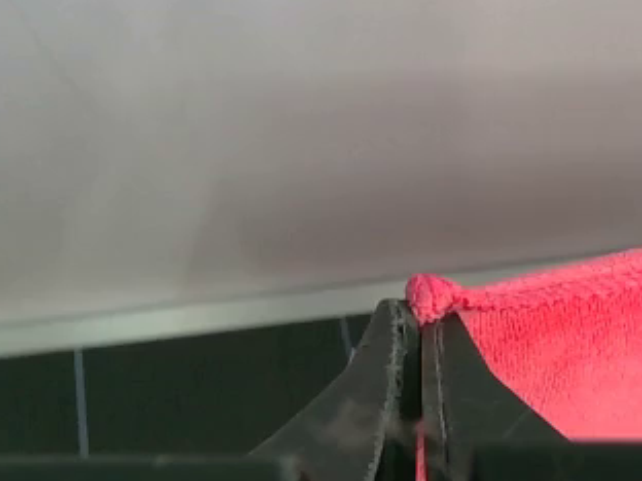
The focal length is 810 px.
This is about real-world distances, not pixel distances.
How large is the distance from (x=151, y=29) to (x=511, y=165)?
0.144 meters

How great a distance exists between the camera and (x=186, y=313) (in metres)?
0.335

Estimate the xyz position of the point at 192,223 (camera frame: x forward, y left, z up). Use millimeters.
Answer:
(277, 42, 6)

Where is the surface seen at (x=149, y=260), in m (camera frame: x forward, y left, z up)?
(0.297, 0.060, -0.007)

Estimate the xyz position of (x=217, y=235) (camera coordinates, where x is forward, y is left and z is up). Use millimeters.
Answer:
(289, 35, 2)

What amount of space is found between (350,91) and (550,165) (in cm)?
10.1

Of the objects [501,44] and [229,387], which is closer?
[501,44]

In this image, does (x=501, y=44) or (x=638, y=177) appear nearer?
(x=501, y=44)

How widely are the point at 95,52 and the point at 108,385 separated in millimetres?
162

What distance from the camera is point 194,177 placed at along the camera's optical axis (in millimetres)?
250

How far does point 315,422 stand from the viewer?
0.093 m

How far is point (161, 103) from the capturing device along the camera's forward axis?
0.703 ft

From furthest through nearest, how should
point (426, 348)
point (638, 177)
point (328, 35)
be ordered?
point (638, 177) > point (328, 35) > point (426, 348)

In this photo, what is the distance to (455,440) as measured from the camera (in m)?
0.083

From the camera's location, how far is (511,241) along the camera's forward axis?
13.75 inches

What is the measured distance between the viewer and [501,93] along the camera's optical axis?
0.239 meters

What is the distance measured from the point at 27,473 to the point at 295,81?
18.7 centimetres

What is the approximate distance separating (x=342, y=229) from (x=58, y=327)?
115mm

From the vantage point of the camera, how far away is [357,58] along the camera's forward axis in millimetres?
211

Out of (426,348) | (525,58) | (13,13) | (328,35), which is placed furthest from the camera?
(525,58)

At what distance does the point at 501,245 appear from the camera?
1.155 ft

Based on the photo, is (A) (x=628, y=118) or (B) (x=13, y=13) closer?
(B) (x=13, y=13)

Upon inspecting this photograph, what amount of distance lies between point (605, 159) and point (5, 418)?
0.239m
